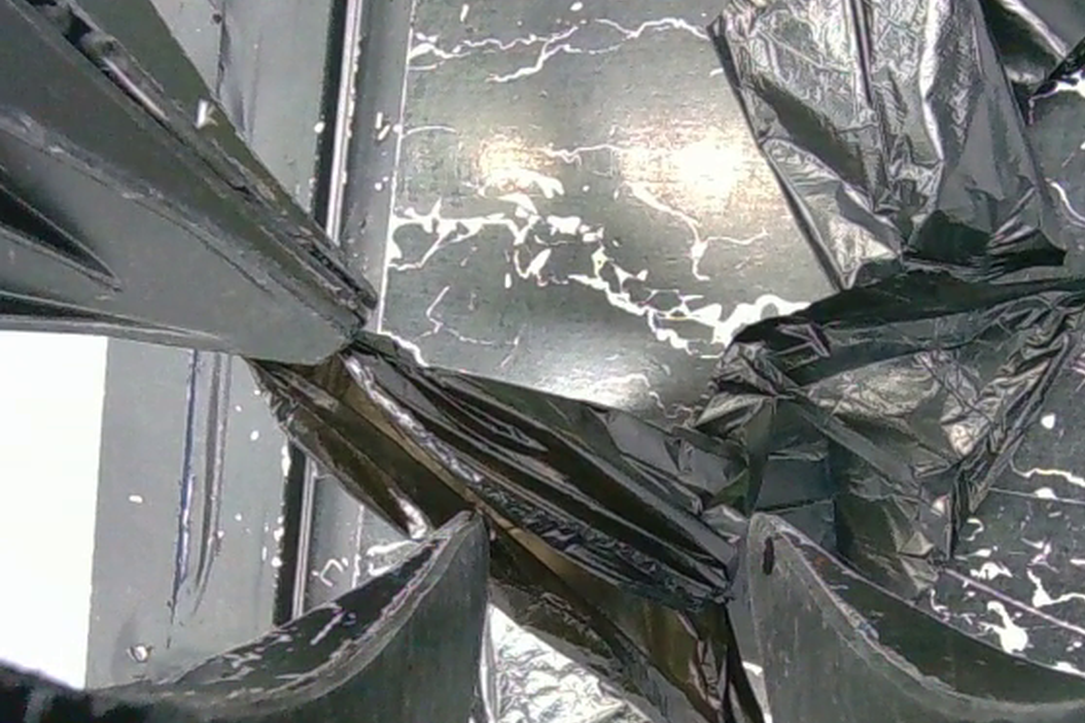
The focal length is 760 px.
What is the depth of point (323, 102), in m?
0.365
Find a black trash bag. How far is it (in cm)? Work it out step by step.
Position in the image: (866, 74)
Edge pixels: (770, 165), (1005, 78)
Size in the image = √((1005 - 770)² + (165 - 78)²) = 251 px
Physical size ≈ 8.7 cm
Depth = focal length · physical size / size in the image = 760 · 8.7 / 251 = 26.3 cm
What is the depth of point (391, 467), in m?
0.142
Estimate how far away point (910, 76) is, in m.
0.263
